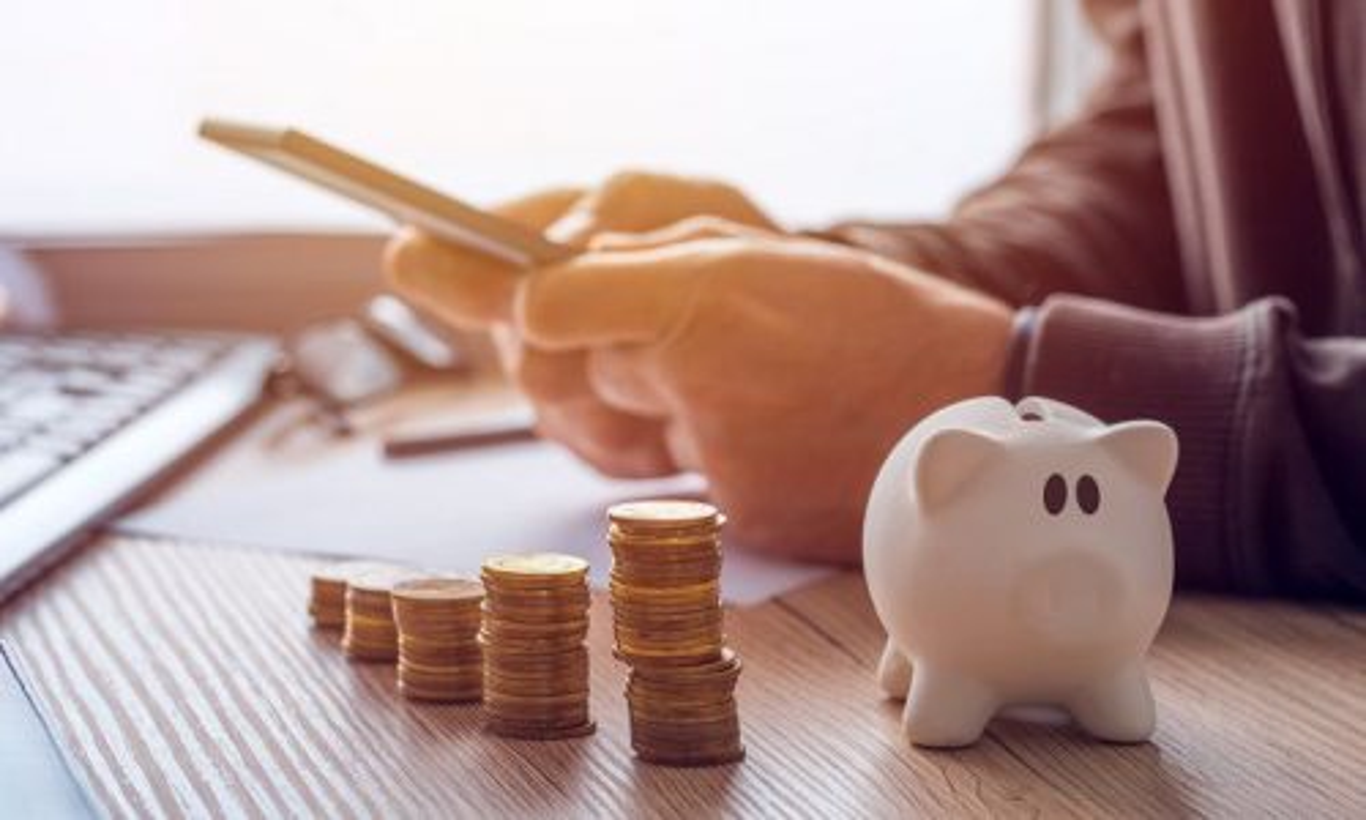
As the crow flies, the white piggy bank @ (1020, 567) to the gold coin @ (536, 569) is 11.6 cm.
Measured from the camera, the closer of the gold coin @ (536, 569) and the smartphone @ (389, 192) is the gold coin.
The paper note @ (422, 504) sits 113.3 cm from the camera.
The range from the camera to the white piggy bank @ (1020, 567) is 78.4 cm.
